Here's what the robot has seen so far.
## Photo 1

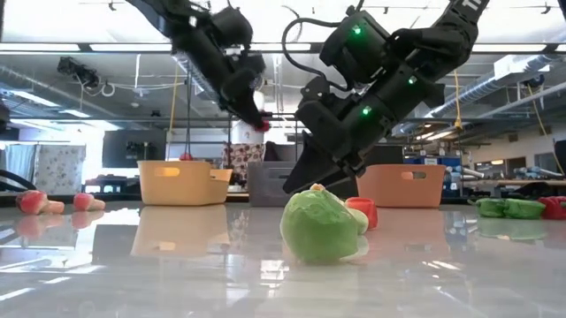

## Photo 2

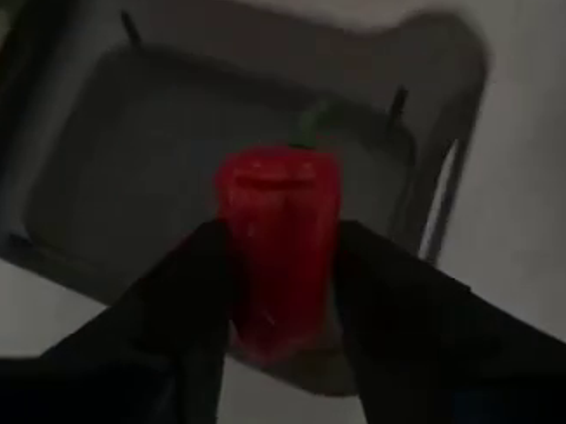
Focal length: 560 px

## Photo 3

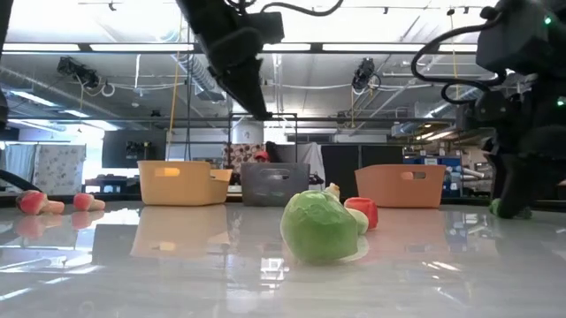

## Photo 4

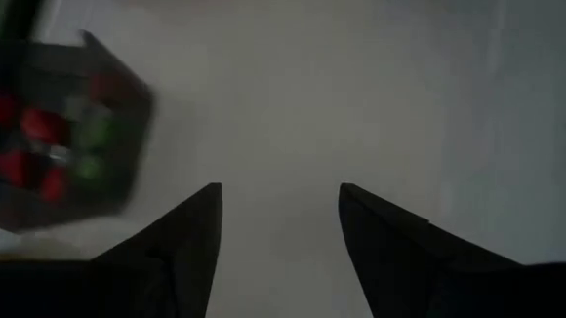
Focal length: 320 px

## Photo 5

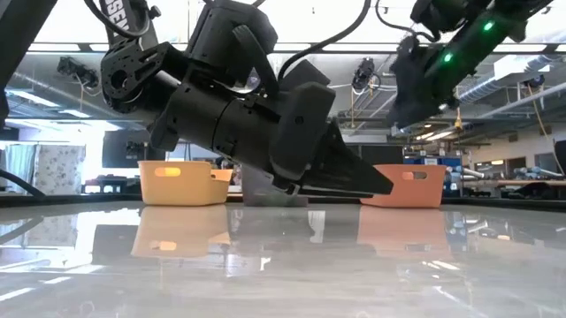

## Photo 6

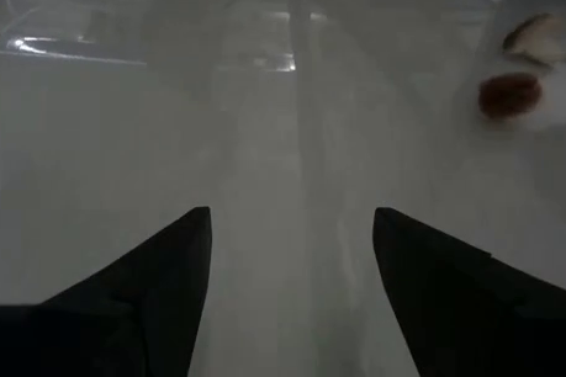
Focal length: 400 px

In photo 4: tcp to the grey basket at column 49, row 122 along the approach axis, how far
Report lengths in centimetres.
18.2
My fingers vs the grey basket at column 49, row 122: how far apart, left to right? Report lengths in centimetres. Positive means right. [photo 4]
-20.2
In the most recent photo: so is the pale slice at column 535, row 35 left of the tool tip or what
No
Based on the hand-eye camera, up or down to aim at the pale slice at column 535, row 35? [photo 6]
up
